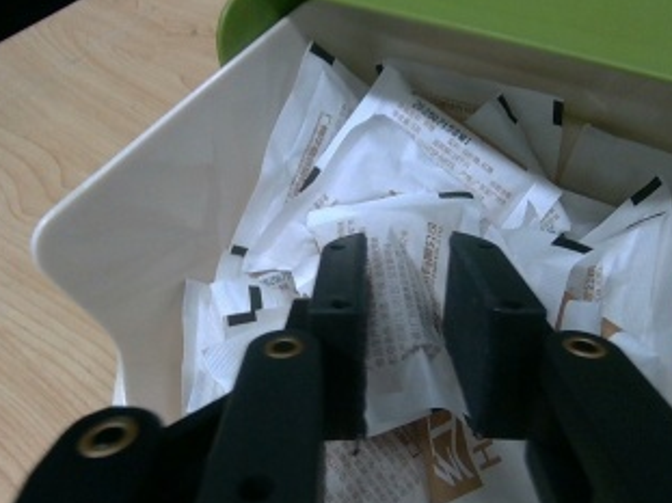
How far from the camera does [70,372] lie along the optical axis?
0.21 metres

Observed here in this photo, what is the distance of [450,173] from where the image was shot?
0.440 ft

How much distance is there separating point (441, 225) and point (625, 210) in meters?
0.06

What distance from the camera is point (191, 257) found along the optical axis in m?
0.14

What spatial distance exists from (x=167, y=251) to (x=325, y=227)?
1.73 inches

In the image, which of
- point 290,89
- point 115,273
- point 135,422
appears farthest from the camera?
point 290,89

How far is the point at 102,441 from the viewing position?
6.1 centimetres

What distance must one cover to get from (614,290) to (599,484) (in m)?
0.07

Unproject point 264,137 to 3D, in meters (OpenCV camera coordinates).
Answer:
(-0.021, -0.034, 0.141)

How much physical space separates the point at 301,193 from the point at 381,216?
3.1 centimetres

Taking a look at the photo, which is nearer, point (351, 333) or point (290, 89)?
point (351, 333)

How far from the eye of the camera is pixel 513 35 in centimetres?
9.2

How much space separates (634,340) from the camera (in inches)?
3.82

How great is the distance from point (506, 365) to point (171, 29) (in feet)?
1.28

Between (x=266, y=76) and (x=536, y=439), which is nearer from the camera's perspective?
(x=536, y=439)

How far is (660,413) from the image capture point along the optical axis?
5.4cm

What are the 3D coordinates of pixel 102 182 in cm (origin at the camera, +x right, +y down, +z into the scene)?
(-5.2, -1.5, 10.8)

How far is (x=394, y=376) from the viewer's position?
85mm

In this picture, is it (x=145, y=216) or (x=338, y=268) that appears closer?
(x=338, y=268)

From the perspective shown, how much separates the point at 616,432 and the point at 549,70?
0.11 meters

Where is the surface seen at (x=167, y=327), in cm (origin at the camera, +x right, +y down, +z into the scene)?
(-5.0, 2.3, 14.2)

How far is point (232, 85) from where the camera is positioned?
0.12m

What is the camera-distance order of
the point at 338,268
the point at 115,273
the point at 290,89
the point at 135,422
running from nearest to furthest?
the point at 135,422
the point at 338,268
the point at 115,273
the point at 290,89
